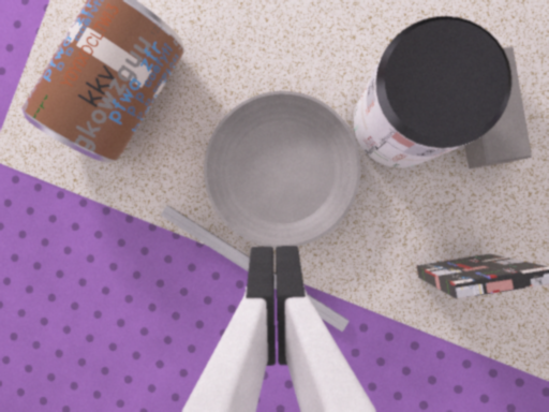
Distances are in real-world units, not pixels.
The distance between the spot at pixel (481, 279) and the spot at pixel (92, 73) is 11.1 in.
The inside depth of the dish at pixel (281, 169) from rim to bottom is 0.8 in.
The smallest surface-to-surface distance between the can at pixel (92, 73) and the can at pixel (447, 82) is 5.5 in.
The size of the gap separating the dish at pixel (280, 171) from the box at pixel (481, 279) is 2.8 in.
